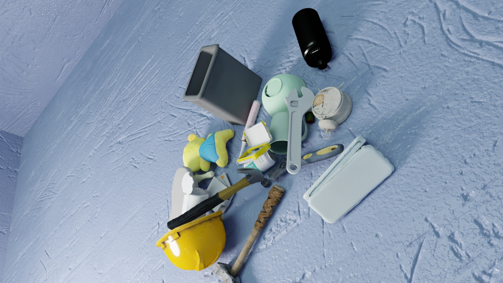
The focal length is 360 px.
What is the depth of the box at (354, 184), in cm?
86.0
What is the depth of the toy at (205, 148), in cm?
126.0
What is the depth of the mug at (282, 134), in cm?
103.3
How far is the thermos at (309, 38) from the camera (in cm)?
108.6
